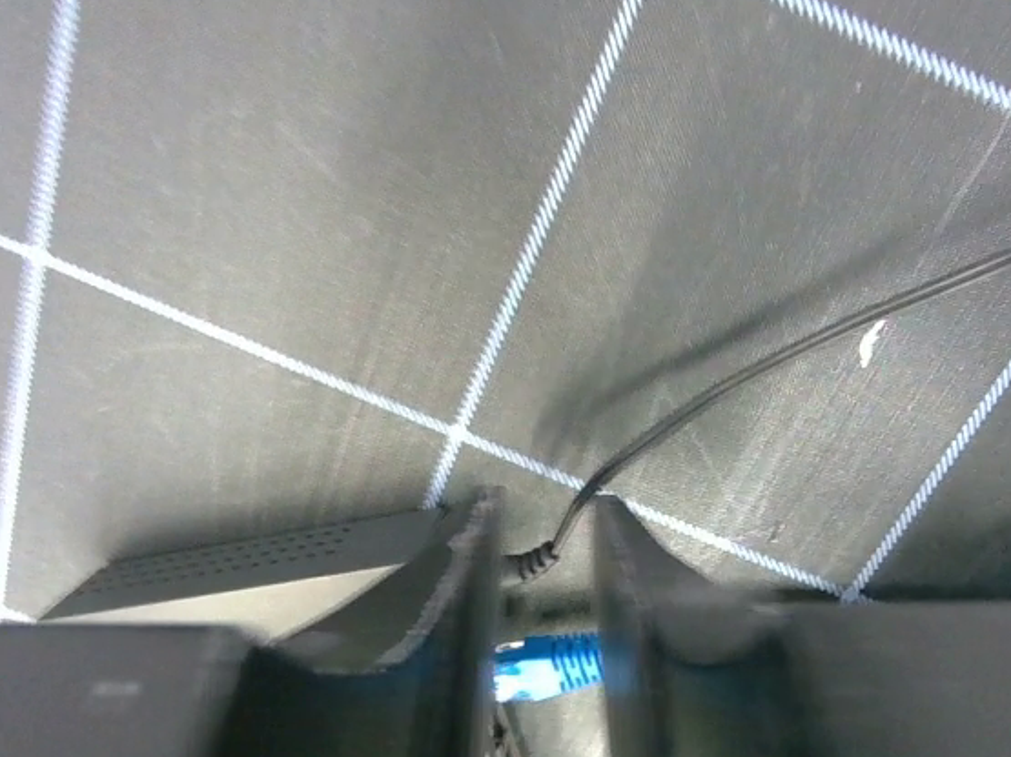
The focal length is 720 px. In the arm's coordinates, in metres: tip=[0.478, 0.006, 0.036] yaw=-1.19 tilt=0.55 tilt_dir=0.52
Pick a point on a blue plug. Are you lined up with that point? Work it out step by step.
Blue plug: pixel (552, 668)
Going straight down, the gripper lands at: (555, 467)
Offset right in the image ≈ 0.001 m
Offset up in the image ≈ -0.047 m
Image right, in the arm's axes = (cos(yaw), sin(yaw)) = (cos(-1.19), sin(-1.19)) = (0.372, -0.928)
Image up, in the arm's axes = (-sin(yaw), cos(yaw)) = (0.928, 0.372)
Move = offset right × image right + offset up × image up = 0.001 × (0.372, -0.928) + (-0.047) × (0.928, 0.372) = (-0.043, -0.018) m
Goal = tip + move = (0.478, 0.006) + (-0.043, -0.018) = (0.435, -0.012) m
Length of the move = √((-0.043)² + (-0.018)²) = 0.047 m
Lined up (within 0.02 m)? 0.047 ≥ 0.02, so no
